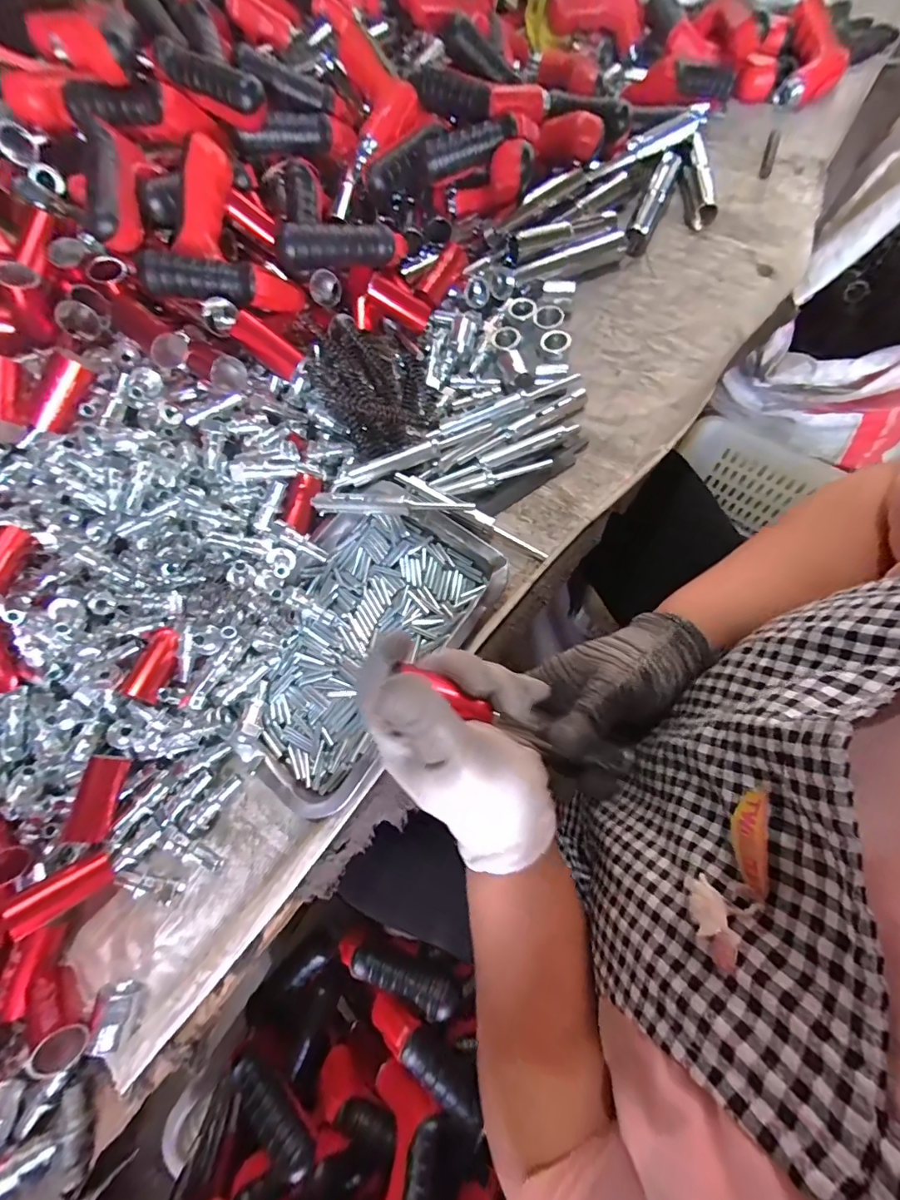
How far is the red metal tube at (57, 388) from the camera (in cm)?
37.6
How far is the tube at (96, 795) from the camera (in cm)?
35.8
